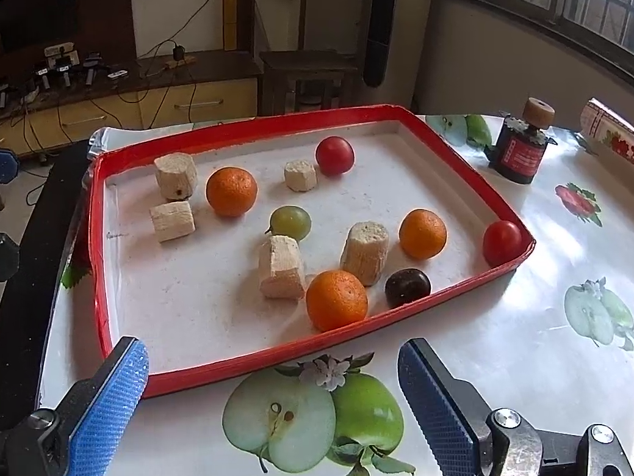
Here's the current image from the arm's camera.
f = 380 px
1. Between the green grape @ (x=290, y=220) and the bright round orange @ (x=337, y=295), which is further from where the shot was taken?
the green grape
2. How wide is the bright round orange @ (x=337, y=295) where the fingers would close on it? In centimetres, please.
approximately 3.4 cm
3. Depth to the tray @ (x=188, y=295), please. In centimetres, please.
approximately 22.8 cm
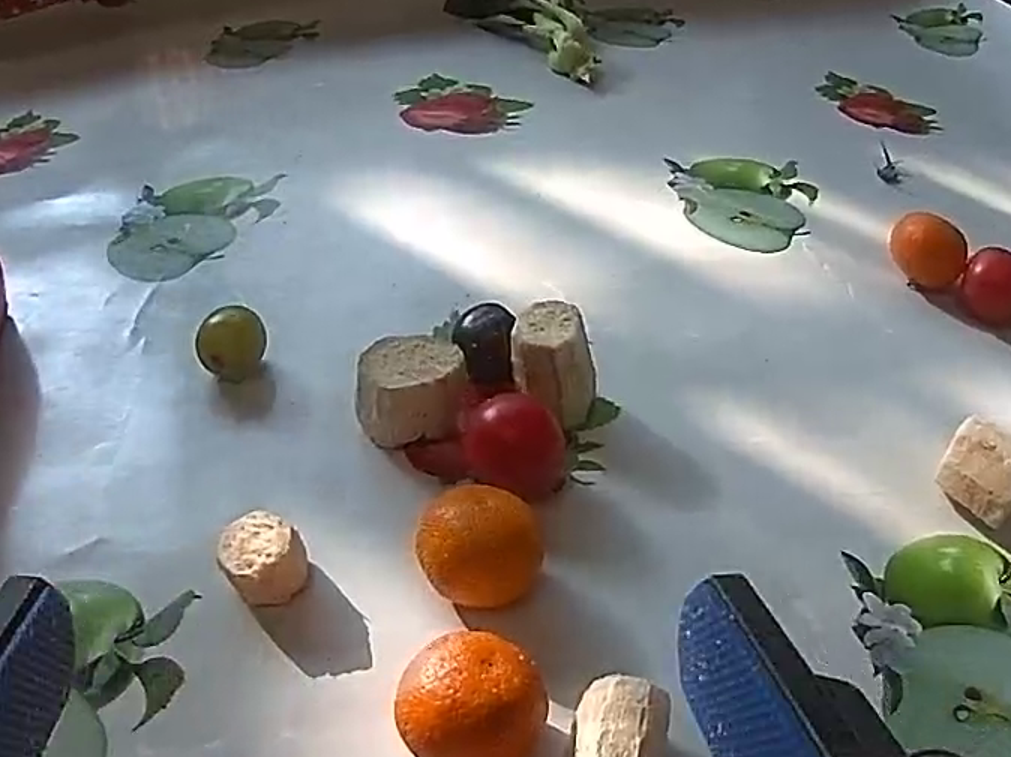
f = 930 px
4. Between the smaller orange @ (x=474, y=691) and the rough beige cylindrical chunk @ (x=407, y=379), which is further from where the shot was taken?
the rough beige cylindrical chunk
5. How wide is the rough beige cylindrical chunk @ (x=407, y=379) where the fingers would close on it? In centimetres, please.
approximately 3.5 cm
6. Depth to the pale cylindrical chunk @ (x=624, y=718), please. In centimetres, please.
approximately 19.5 cm
